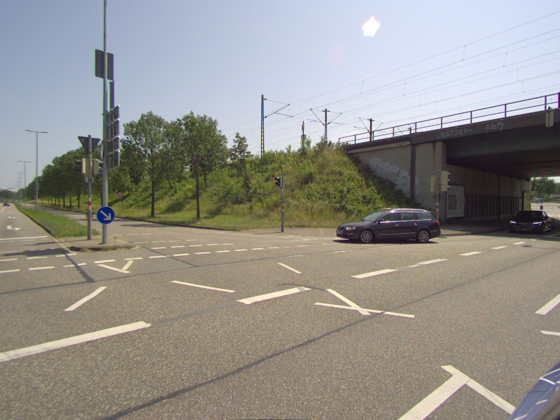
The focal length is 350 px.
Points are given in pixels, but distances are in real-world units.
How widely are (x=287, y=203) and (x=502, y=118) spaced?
15323 millimetres

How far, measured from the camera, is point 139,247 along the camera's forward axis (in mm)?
11581

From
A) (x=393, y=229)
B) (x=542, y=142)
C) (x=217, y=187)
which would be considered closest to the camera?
(x=393, y=229)

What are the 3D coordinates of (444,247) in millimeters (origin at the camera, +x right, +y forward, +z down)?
(6159, 13223, 1350)

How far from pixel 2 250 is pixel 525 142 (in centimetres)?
2911

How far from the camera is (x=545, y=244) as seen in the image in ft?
48.1

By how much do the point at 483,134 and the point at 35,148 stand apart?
48.8 metres

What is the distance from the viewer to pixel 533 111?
71.3ft

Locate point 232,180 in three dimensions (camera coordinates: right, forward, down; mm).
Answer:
(-5799, 42601, -3450)

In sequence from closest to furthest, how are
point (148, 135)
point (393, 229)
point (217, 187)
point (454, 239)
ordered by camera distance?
point (393, 229) → point (454, 239) → point (148, 135) → point (217, 187)

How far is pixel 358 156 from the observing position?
108 ft

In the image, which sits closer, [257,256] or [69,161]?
[257,256]

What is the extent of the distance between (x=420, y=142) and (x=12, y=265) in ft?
89.5

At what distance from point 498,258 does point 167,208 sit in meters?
42.6

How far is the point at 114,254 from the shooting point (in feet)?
32.7

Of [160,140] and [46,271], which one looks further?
[160,140]

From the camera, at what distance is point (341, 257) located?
10139 millimetres

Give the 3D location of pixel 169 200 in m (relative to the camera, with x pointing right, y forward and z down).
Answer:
(-16.49, 51.26, -1.42)

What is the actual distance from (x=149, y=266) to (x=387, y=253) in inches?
284

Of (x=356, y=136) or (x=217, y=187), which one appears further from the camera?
(x=217, y=187)

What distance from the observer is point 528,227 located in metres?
21.7

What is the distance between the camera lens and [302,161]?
35.4 meters

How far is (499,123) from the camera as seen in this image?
2313cm
